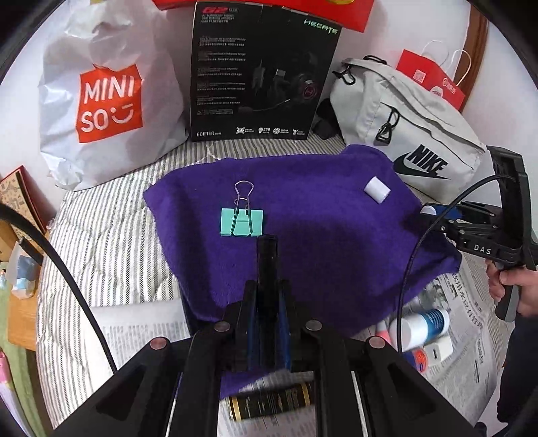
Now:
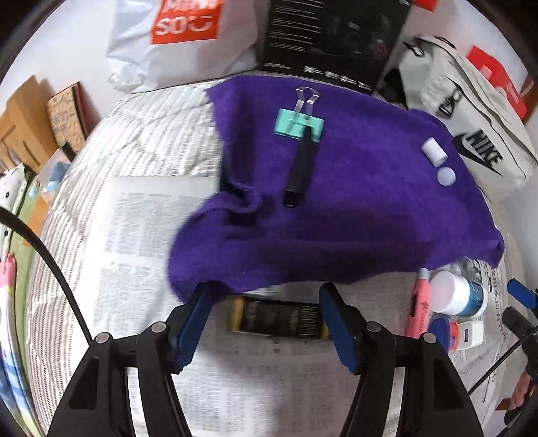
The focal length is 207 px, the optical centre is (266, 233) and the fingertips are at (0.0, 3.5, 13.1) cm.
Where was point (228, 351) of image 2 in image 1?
[239, 433]
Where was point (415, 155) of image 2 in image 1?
[357, 201]
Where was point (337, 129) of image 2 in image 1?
[276, 203]
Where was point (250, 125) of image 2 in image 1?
[197, 237]
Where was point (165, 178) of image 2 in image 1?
[135, 306]
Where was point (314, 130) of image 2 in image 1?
[257, 222]
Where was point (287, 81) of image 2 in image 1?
[219, 167]
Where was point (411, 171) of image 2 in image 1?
[356, 221]
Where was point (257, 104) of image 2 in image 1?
[197, 205]
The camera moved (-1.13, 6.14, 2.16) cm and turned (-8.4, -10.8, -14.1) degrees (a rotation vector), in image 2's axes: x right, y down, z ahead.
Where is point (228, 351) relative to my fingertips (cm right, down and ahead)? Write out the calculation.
Match in image 1: (239, 433)
Lens distortion: too large to triangulate
Depth ≈ 11.0 cm
Right of the camera ≈ -2.3 cm
Down from the camera ≈ 7.2 cm
Offset = (right, down, depth) - fingertips = (-2.3, 7.2, 11.0) - (0.0, 3.5, 13.1) = (-2.3, 3.7, -2.1) cm
If I closed now, would that point be between the fingertips? no
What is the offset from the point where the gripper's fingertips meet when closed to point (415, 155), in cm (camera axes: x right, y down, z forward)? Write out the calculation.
Match in image 1: (357, 201)
Lens distortion: too large to triangulate
Depth ≈ 21.0 cm
Right of the camera ≈ 20.0 cm
Down from the camera ≈ -10.5 cm
Offset = (right, down, depth) - fingertips = (20.0, -10.5, 21.0) - (0.0, 3.5, 13.1) = (20.0, -14.0, 7.9) cm
If I closed now, would that point be between the fingertips? no
